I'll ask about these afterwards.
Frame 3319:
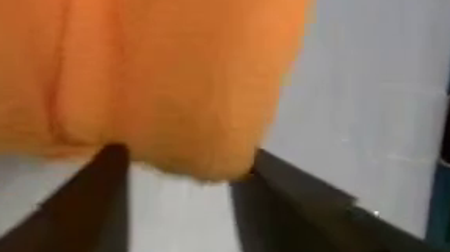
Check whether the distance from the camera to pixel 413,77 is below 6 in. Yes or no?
no
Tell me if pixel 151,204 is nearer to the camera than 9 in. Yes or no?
yes
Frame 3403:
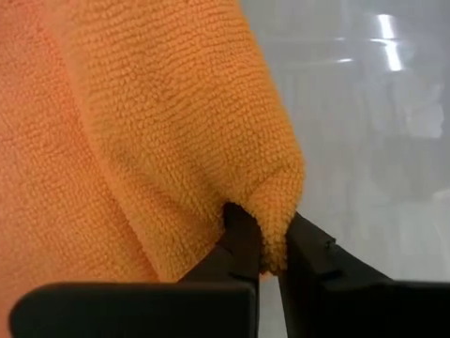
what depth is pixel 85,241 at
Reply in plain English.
4.0 in, roughly.
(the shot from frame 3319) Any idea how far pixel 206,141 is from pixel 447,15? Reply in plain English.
Roughly 10.0 in.
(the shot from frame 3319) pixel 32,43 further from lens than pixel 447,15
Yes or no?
no
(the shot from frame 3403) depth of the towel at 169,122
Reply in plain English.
3.8 in or so.
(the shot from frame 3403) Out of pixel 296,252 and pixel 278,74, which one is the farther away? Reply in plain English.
My answer is pixel 278,74.
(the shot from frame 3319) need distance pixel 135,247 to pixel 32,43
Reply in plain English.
I get 2.6 in.
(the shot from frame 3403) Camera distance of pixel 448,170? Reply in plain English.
Maybe 6.0 in.
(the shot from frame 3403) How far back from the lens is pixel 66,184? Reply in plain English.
4.1 in.
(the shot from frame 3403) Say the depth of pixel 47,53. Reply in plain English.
Estimated at 4.4 in.
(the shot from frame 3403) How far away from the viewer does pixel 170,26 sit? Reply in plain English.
The depth is 3.8 in.
